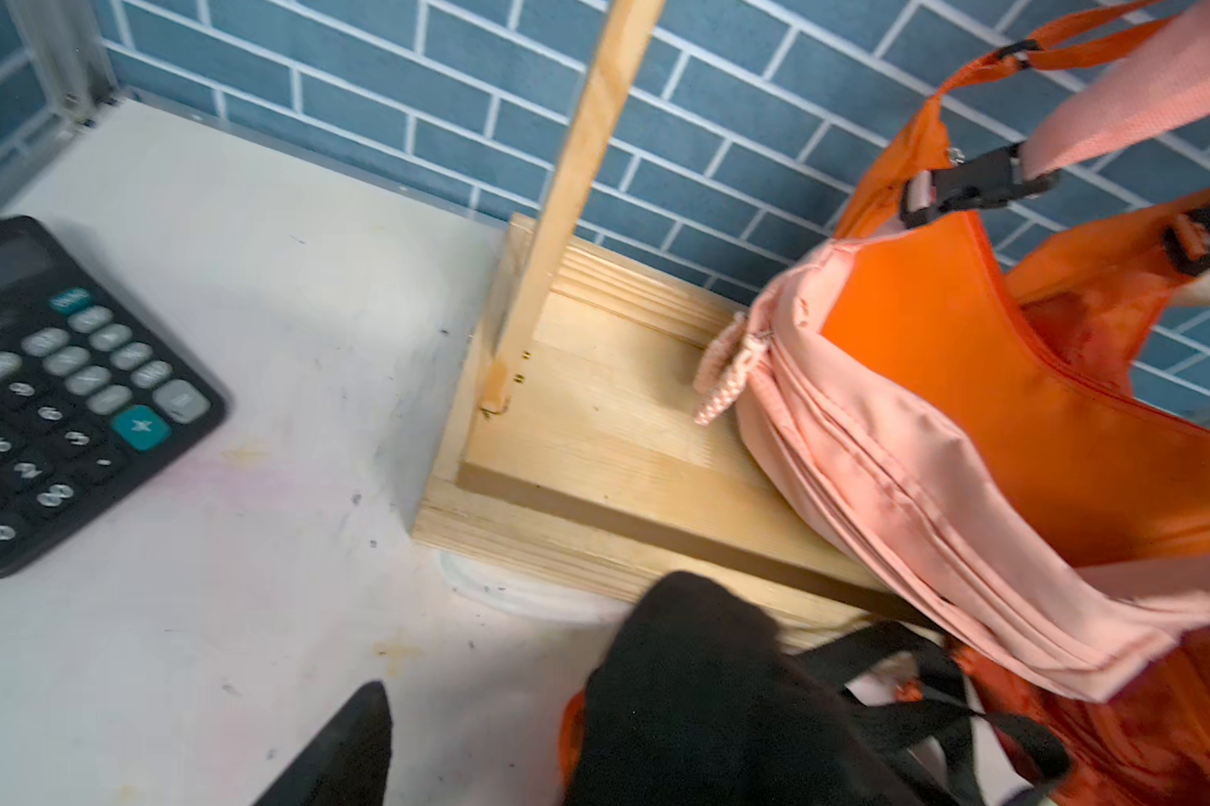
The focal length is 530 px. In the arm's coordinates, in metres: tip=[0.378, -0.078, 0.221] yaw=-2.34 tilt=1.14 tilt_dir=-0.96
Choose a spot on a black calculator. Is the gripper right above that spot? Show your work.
Black calculator: pixel (19, 400)
Going straight down, the gripper lands at: (418, 756)
Gap right in the picture ~ -0.214 m
Gap up in the picture ~ 0.131 m
Picture right, in the arm's axes = (cos(yaw), sin(yaw)) = (cos(-2.34), sin(-2.34)) = (-0.696, -0.718)
Picture up, in the arm's axes = (-sin(yaw), cos(yaw)) = (0.718, -0.696)
Move = gap right * picture right + gap up * picture up = -0.214 * (-0.696, -0.718) + 0.131 * (0.718, -0.696) = (0.243, 0.062) m
Goal = tip + move = (0.378, -0.078) + (0.243, 0.062) = (0.621, -0.016) m
Length of the move = sqrt(0.243**2 + 0.062**2) = 0.251 m
Lined up (within 0.02 m)? 0.251 >= 0.02, so no
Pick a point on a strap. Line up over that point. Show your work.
Strap: pixel (1200, 67)
Going straight down, the gripper lands at: (418, 756)
Gap right in the picture ~ 0.222 m
Gap up in the picture ~ 0.200 m
Picture right, in the arm's axes = (cos(yaw), sin(yaw)) = (cos(-2.34), sin(-2.34)) = (-0.696, -0.718)
Picture up, in the arm's axes = (-sin(yaw), cos(yaw)) = (0.718, -0.696)
Move = gap right * picture right + gap up * picture up = 0.222 * (-0.696, -0.718) + 0.200 * (0.718, -0.696) = (-0.011, -0.299) m
Goal = tip + move = (0.378, -0.078) + (-0.011, -0.299) = (0.367, -0.377) m
Length of the move = sqrt((-0.011)**2 + (-0.299)**2) = 0.299 m
Lined up before the move (within 0.02 m)? 0.299 >= 0.02, so no
